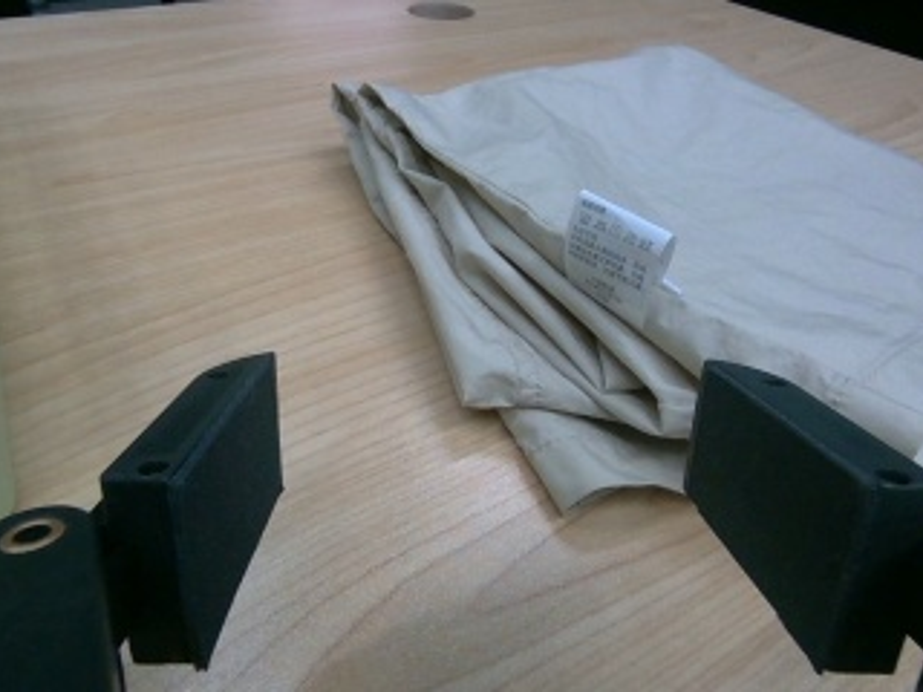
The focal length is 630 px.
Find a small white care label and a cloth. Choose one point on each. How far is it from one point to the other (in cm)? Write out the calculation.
Small white care label: at (618, 249), depth ≈ 14.3 cm
Cloth: at (852, 266), depth ≈ 18.8 cm
Offset across the image ≈ 8.5 cm
Depth offset = 18.8 - 14.3 = 4.5 cm
Total distance = sqrt(offset across the image^2 + depth offset^2) = sqrt(8.5^2 + 4.5^2) = 9.6 cm
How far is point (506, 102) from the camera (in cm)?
23.3
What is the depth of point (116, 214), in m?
0.231
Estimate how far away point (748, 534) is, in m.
0.079
